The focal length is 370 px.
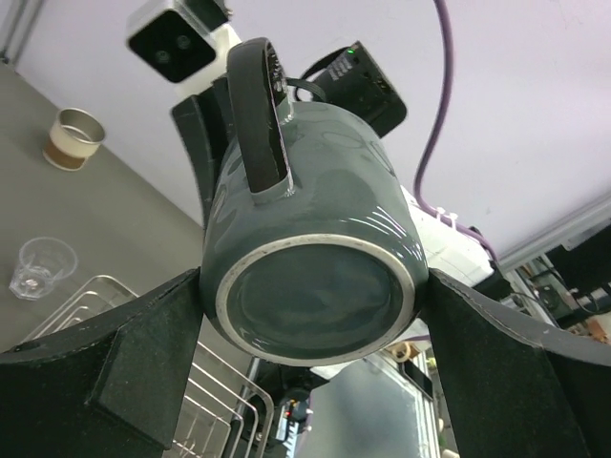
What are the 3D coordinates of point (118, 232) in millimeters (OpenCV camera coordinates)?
(-337, 5, 653)

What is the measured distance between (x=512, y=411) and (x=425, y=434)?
1028mm

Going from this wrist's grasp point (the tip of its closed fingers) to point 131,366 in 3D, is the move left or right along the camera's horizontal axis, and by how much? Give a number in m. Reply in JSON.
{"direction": "left", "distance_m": 0.044}

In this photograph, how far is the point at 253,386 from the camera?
637 millimetres

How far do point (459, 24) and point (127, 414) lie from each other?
696 mm

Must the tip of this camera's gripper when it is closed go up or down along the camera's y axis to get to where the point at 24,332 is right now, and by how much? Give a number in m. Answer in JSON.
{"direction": "down", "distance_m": 0.111}

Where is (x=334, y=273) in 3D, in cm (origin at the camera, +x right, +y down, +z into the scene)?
(0.8, 1.4, 12.1)

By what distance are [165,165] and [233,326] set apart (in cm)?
76.9

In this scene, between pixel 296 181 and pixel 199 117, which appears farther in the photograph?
pixel 199 117

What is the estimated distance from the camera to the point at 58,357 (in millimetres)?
66

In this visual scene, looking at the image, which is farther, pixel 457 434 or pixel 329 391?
pixel 329 391

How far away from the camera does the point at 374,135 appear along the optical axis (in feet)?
0.55

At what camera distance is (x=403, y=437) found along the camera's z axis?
2.895 ft

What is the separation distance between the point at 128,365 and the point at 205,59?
0.654 feet

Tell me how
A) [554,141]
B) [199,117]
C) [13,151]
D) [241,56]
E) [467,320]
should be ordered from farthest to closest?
[554,141] > [13,151] > [199,117] > [241,56] > [467,320]

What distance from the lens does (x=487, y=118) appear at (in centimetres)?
67.0

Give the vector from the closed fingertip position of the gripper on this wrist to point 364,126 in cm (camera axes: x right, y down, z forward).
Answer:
(2.3, -6.5, 1.7)

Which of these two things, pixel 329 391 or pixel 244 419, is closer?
pixel 244 419

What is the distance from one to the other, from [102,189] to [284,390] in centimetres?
48.7

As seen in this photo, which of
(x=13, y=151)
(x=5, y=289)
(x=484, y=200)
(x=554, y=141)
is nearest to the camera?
(x=5, y=289)

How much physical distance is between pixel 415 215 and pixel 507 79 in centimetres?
41.3

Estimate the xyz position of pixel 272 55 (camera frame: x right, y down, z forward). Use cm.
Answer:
(-1.4, -6.6, 14.1)

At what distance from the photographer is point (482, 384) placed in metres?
0.10

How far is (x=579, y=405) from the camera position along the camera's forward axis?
0.197 ft

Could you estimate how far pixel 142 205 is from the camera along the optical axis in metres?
0.73

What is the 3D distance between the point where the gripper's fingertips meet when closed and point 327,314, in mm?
21

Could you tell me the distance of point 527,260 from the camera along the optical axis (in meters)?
0.80
